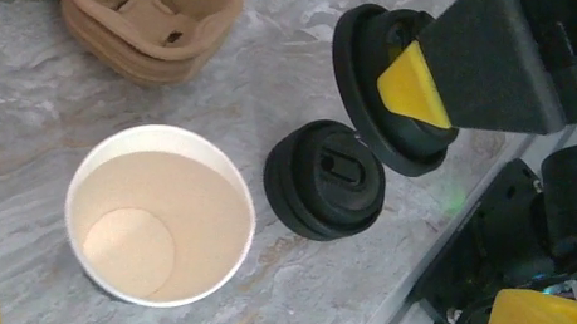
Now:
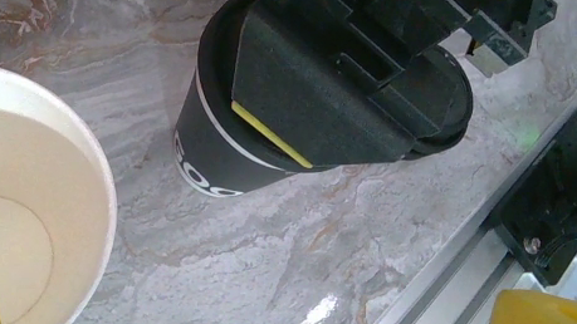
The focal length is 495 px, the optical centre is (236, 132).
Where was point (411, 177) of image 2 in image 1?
[331, 258]
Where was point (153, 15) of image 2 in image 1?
[63, 120]
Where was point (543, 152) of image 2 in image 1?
[469, 216]
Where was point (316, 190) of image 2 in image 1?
[231, 283]
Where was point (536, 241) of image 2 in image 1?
[458, 313]
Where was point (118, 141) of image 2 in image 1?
[24, 256]
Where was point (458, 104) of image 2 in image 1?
[369, 187]
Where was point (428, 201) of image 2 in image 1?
[348, 281]
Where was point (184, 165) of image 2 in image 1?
[86, 279]
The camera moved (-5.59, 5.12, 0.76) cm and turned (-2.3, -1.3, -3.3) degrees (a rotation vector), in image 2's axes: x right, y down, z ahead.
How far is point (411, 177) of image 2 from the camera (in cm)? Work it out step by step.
Match in image 1: (331, 258)
Lens distortion: small
Corrected for the turn = (331, 258) rotated by (2.3, 1.3, 3.3) degrees = (335, 243)
Shift in x = 335 - 411 = -76 px
Pixels from centre = 335 - 236 = 99 px
Depth = (focal length * move right - pixels from centre * move ahead) / shift = (495 * (-5.59) - 99 * 0.76) / (-76) = (-2767.05 - 75.24) / (-76) = -2842.29 / (-76) = 37.4 cm
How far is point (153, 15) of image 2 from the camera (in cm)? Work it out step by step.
Match in image 1: (63, 120)
Lens distortion: small
Corrected for the turn = (63, 120) rotated by (2.3, 1.3, 3.3) degrees = (77, 91)
Shift in x = 77 - 153 = -76 px
Pixels from centre = 77 - 236 = -159 px
Depth = (focal length * move right - pixels from centre * move ahead) / shift = (495 * (-5.59) - (-159) * 0.76) / (-76) = (-2767.05 - (-120.84)) / (-76) = -2646.21 / (-76) = 34.8 cm
